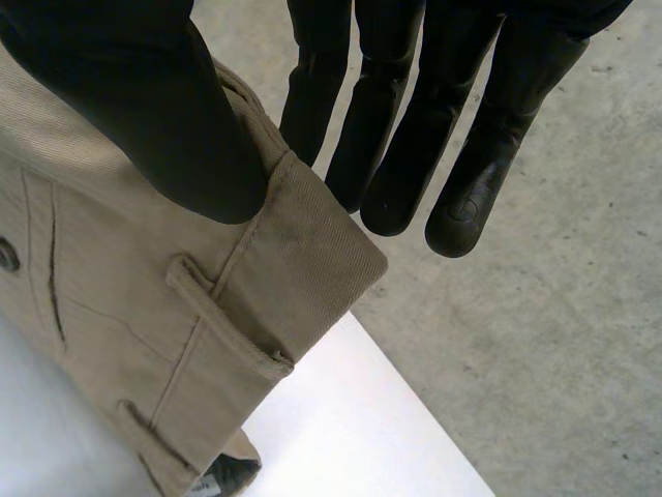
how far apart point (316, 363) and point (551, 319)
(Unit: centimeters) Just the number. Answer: 38.5
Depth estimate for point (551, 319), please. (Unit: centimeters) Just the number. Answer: 64.9
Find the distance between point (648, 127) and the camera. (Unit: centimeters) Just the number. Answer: 58.3
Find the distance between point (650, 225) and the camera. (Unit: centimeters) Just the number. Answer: 58.8
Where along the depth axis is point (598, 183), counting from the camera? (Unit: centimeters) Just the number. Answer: 61.3
